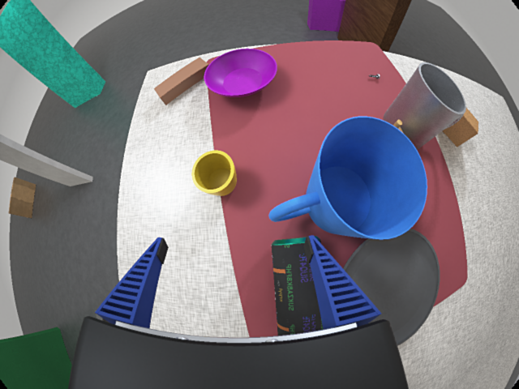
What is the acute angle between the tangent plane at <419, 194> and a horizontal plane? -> ~88°.
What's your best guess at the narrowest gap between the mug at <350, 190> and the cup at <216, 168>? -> ~5.7 centimetres.
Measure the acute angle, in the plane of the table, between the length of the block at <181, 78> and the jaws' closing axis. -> ~36°.
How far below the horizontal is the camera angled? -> ~77°.
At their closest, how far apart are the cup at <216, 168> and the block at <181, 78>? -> ~15.9 centimetres.
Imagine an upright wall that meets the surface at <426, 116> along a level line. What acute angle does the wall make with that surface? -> ~0°.
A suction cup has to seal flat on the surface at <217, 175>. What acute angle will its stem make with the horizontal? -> ~89°.
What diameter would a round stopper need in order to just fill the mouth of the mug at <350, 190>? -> ~9.7 centimetres.
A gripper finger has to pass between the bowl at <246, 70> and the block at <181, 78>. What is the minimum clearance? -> ~1.3 centimetres.
